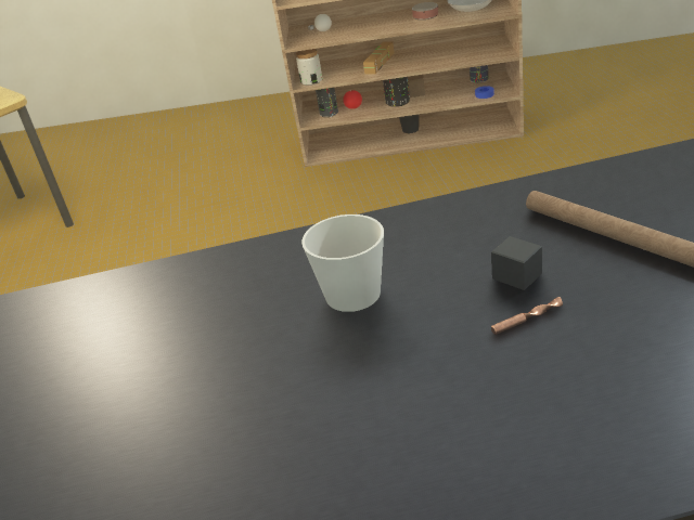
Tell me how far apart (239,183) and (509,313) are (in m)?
1.933

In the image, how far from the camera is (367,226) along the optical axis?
33.68 inches

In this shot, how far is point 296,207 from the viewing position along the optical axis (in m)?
2.426

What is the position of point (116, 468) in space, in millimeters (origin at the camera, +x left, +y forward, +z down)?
(215, 700, 195)

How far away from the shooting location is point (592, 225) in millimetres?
889

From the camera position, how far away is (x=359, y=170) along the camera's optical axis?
257.4 centimetres

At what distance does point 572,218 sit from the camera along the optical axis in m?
0.908

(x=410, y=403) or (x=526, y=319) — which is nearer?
(x=410, y=403)

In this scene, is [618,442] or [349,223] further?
[349,223]

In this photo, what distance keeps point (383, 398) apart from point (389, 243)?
0.895 feet

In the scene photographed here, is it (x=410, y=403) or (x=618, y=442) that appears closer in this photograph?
(x=618, y=442)

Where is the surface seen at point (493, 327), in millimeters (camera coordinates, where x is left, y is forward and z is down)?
(-151, 772, 70)

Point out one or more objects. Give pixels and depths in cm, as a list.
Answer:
- cup (351, 273): 80.4 cm
- block (516, 262): 81.5 cm

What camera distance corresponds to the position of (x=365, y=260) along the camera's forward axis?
80.0 centimetres

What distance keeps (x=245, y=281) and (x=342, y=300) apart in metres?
0.152

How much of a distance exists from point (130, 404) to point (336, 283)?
0.814 feet

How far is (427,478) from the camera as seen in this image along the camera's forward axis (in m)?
0.639

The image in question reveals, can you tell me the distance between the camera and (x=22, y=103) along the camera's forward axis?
2298mm
